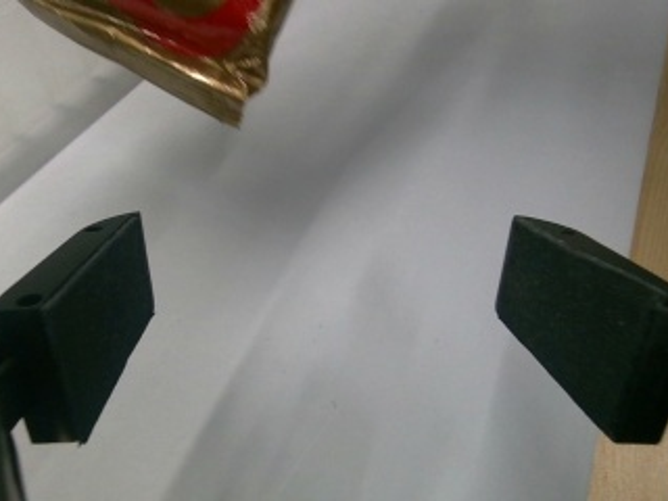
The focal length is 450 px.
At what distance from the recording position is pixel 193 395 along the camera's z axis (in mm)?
133

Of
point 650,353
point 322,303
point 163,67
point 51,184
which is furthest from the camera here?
point 51,184

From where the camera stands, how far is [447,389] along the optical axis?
0.14 metres

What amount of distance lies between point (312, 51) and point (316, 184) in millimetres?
98

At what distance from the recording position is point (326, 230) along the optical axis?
0.17 meters

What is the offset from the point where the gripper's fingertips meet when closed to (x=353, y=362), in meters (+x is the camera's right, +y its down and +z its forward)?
(0.006, 0.033, 0.030)

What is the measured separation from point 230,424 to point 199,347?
2.7 centimetres

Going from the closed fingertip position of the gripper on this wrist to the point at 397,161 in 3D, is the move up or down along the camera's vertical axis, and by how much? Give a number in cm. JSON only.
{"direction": "up", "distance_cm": 4.0}

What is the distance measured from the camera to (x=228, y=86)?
122 millimetres

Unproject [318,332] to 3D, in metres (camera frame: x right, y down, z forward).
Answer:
(-0.005, 0.027, 0.147)

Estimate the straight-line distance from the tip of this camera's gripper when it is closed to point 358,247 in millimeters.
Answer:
57

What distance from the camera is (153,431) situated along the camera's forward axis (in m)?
0.13

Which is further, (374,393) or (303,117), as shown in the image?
(303,117)

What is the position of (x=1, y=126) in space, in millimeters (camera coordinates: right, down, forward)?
(-143, -53, 182)

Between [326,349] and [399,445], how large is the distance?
0.04 m

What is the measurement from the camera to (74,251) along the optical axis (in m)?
0.08

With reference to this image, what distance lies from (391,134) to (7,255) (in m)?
0.16

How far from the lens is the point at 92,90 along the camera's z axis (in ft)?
0.71

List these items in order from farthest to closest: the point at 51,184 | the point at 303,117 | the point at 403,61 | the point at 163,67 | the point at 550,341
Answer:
the point at 403,61, the point at 303,117, the point at 51,184, the point at 163,67, the point at 550,341

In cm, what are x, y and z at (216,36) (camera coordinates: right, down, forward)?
(-3.2, -5.8, 12.0)

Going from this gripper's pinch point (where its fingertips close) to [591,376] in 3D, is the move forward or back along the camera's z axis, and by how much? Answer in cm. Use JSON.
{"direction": "back", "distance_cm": 2.7}

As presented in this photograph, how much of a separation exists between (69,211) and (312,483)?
13.6cm

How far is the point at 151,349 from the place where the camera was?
14.0 centimetres

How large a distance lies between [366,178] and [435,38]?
0.376 feet

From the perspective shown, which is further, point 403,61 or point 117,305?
point 403,61

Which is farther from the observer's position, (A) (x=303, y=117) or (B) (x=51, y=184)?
(A) (x=303, y=117)

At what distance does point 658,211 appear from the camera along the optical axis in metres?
0.19
